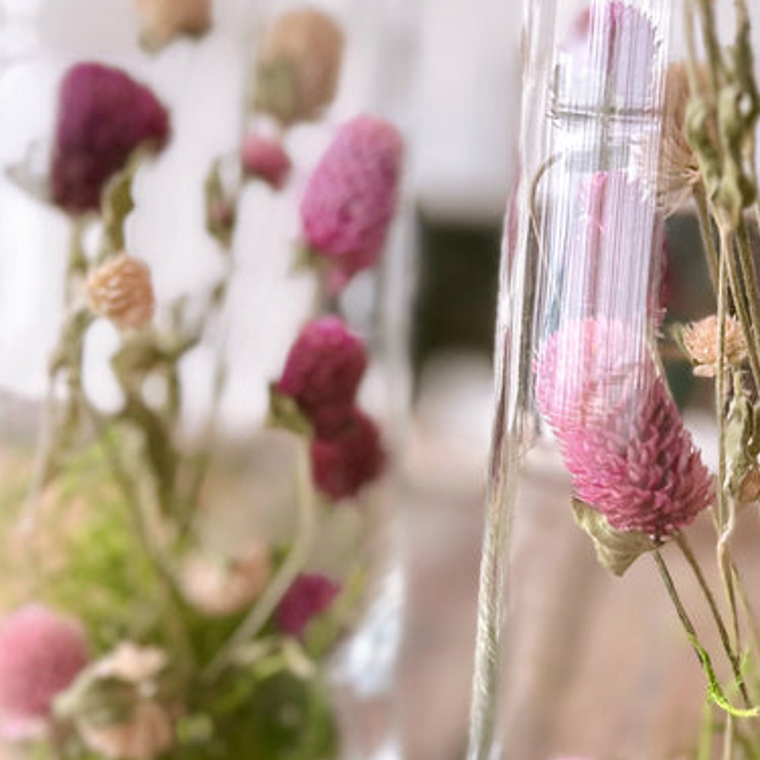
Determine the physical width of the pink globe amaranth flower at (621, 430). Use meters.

~0.018 m.

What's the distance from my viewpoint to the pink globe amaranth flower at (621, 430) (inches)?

~12.3 in.

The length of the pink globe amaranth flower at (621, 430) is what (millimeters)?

~35 mm.

